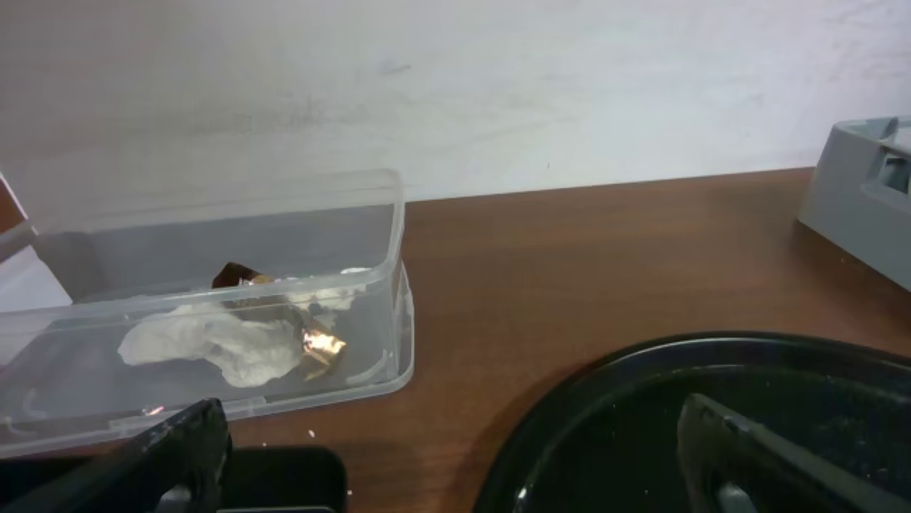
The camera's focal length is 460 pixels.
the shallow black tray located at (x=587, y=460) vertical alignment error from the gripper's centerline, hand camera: down: 154 millimetres
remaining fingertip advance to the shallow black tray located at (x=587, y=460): 120 millimetres
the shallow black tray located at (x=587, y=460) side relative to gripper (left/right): right
